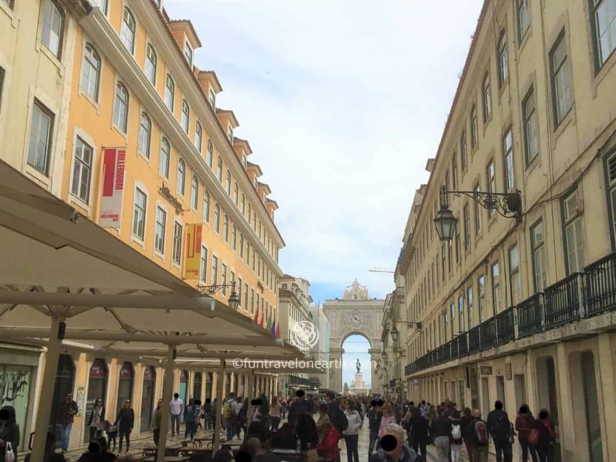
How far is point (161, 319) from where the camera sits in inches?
329

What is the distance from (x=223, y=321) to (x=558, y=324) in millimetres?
6391

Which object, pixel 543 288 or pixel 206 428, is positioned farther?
pixel 206 428

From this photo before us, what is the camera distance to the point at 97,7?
17.4 meters

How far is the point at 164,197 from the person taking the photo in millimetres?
25203

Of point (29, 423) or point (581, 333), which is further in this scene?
point (29, 423)

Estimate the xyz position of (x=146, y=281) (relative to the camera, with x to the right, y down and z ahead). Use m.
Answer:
(-1.30, 0.41, 5.05)

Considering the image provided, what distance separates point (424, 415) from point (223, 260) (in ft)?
60.8

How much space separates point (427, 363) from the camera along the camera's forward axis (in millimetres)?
34750

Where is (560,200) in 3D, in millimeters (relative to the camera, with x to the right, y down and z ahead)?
(5137, -621, 12766)

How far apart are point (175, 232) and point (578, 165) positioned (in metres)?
18.9

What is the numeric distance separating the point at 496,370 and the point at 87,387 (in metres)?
12.7

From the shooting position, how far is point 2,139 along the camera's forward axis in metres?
13.6

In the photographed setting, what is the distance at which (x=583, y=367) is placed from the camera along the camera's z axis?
1230cm

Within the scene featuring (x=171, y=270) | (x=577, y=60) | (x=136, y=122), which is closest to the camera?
(x=577, y=60)

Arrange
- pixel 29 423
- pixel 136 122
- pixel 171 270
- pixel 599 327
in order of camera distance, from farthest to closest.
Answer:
1. pixel 171 270
2. pixel 136 122
3. pixel 29 423
4. pixel 599 327

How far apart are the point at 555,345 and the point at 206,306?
32.1ft

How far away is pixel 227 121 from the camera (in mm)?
37406

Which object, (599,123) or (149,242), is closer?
(599,123)

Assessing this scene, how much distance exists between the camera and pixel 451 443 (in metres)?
14.8

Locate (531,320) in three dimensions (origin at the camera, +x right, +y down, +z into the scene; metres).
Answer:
(4.79, 1.92, 13.50)

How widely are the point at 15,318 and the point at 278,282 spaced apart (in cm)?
5289

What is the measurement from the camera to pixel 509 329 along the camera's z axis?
50.6 ft
